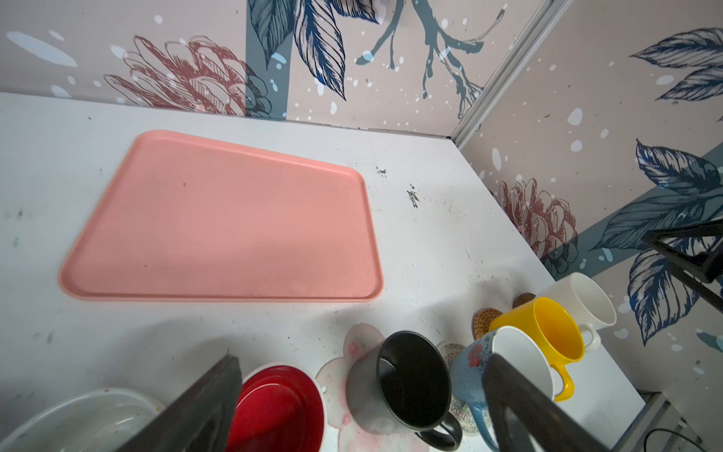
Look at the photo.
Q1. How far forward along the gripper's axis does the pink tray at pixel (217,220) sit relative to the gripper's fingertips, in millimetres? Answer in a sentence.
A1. The forward distance from the fingertips along the gripper's pointing direction to the pink tray at pixel (217,220) is 273 millimetres.

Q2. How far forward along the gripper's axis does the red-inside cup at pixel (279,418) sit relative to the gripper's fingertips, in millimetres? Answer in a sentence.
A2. The forward distance from the fingertips along the gripper's pointing direction to the red-inside cup at pixel (279,418) is 89 millimetres.

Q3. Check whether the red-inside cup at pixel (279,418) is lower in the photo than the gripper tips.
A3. Yes.

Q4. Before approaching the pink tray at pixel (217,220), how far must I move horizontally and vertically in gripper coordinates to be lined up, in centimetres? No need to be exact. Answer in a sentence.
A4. Aligning the claw with the pink tray at pixel (217,220) in the end effector's frame takes 20 centimetres left and 8 centimetres down.

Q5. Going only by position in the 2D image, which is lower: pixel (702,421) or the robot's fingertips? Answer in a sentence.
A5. In the 2D image, pixel (702,421) appears lower than the robot's fingertips.

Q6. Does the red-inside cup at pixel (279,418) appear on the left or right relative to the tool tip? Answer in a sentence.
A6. In the photo, the red-inside cup at pixel (279,418) is found to the left of the gripper.

